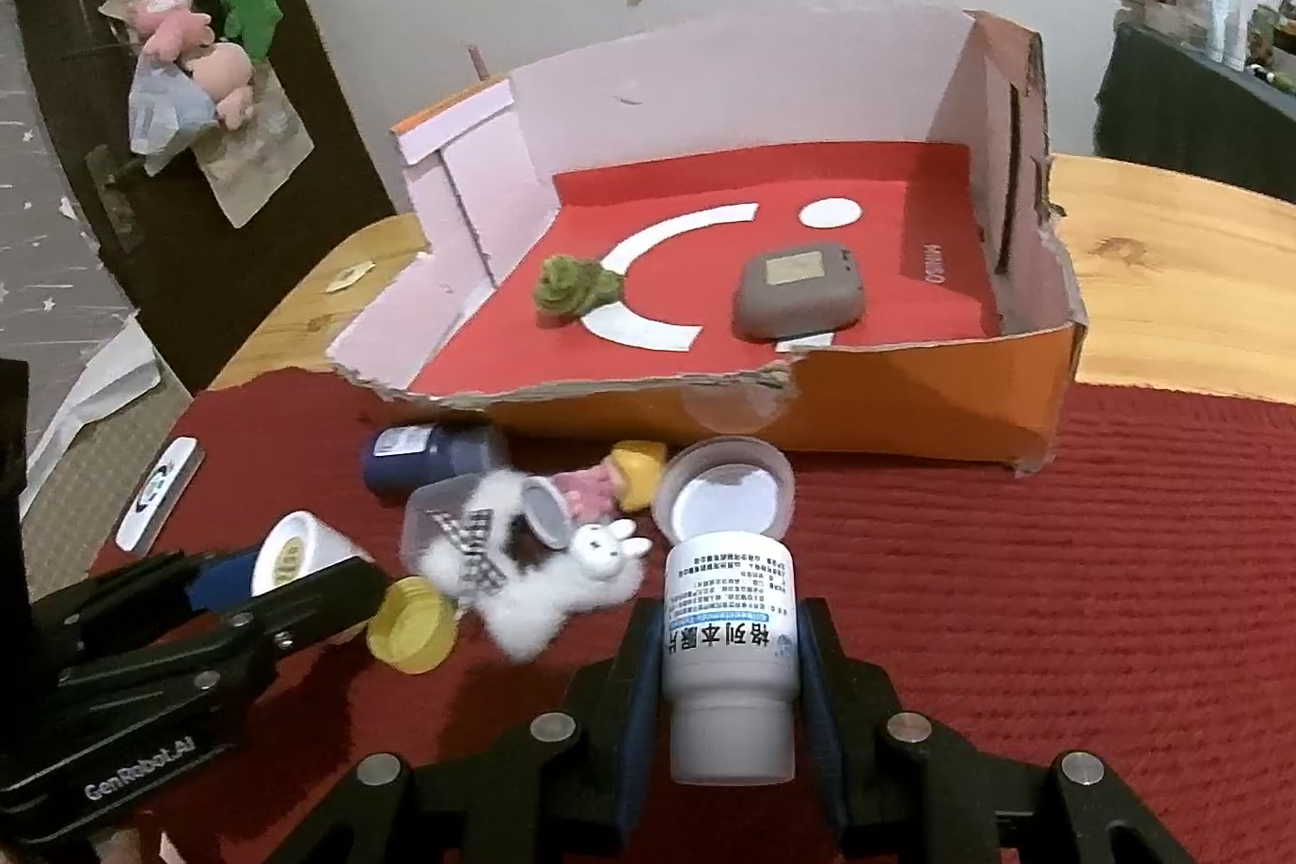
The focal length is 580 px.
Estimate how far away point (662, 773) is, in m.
0.127
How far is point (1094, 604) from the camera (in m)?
0.130
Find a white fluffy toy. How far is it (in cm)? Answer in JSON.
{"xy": [523, 608], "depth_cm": 14.7}
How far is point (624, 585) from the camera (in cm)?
15.7
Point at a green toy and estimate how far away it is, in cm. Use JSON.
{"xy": [576, 286], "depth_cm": 23.9}
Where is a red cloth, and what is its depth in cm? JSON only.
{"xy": [1009, 596], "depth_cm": 13.9}
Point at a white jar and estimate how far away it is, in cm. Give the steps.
Location: (727, 596)
Endpoints: (663, 658), (798, 658)
Size in the image = 798 - 663 = 135 px
Physical size ~ 2.5 cm
Depth = focal length * physical size / size in the image = 580 * 2.5 / 135 = 10.7 cm
